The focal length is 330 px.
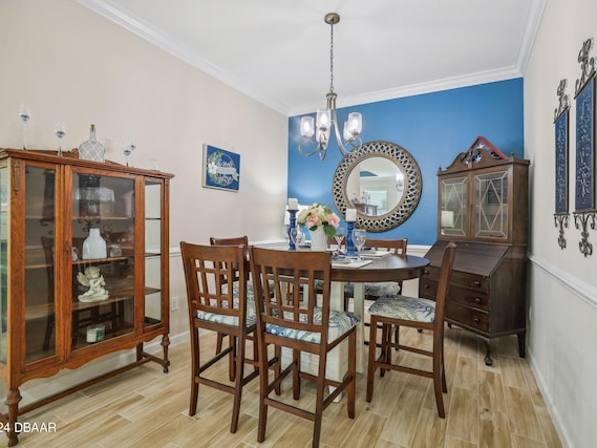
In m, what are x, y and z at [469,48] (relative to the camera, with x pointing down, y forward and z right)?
(-1.56, 2.90, 1.53)

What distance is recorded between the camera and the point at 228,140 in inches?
140

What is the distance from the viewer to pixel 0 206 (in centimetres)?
179

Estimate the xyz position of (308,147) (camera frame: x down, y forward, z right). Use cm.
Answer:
(-104, 446, 15)

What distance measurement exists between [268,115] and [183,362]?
296 cm

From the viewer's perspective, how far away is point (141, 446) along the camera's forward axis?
165 centimetres

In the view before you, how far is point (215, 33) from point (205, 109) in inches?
28.6

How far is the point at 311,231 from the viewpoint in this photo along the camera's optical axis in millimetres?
2266

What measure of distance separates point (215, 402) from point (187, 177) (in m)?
1.92

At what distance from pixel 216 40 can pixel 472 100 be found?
2.63 m

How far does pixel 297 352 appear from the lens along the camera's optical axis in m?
2.04

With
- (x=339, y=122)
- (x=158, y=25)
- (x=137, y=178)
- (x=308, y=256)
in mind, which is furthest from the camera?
(x=339, y=122)

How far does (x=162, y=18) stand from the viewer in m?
2.56

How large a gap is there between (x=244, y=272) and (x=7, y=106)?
1.70m

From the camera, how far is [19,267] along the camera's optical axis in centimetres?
171

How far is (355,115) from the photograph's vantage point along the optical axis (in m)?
2.58

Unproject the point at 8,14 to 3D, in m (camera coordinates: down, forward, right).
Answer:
(-1.21, 1.95, -1.67)

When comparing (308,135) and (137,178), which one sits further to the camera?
(308,135)

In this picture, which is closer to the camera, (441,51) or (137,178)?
(137,178)

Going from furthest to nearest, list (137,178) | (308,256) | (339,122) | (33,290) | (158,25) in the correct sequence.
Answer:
(339,122) → (158,25) → (137,178) → (33,290) → (308,256)

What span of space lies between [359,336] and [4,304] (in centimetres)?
203

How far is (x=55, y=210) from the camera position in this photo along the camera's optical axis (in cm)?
185

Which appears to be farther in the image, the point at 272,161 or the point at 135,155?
the point at 272,161
